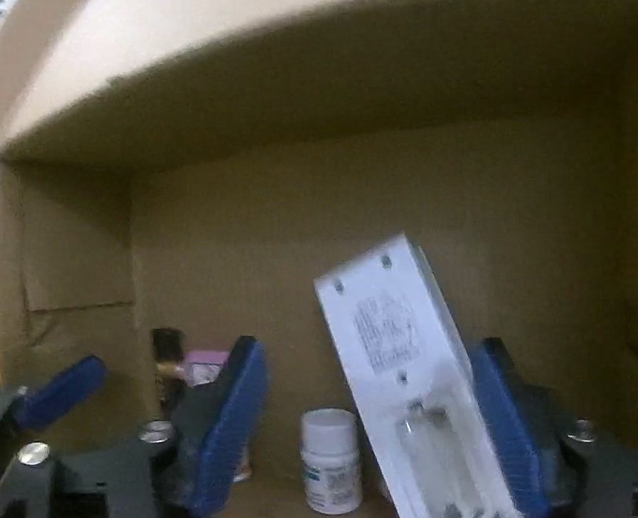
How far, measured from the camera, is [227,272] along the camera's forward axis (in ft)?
0.756

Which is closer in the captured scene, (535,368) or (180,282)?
(535,368)

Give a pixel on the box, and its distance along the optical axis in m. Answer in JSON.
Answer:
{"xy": [375, 205], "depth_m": 0.190}

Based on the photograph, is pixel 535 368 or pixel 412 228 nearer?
pixel 535 368

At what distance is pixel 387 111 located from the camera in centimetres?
15.7

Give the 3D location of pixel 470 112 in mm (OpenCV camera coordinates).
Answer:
(57, -56, 154)

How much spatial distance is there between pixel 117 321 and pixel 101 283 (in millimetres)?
27

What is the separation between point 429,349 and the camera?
15.2 cm

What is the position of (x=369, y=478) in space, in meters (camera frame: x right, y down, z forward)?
(0.021, 0.105, 0.190)

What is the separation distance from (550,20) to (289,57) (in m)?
0.066

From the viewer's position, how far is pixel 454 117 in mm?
163

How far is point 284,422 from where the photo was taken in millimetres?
215

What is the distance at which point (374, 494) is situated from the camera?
0.187 m

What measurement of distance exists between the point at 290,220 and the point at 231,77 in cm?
9.9

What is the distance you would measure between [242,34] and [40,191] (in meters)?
0.175

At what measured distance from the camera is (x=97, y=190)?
0.791 ft

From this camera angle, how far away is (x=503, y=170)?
0.163 m

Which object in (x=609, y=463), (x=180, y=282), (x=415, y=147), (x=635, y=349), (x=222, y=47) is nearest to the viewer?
(x=609, y=463)

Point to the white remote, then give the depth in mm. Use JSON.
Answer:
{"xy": [423, 398], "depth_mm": 150}
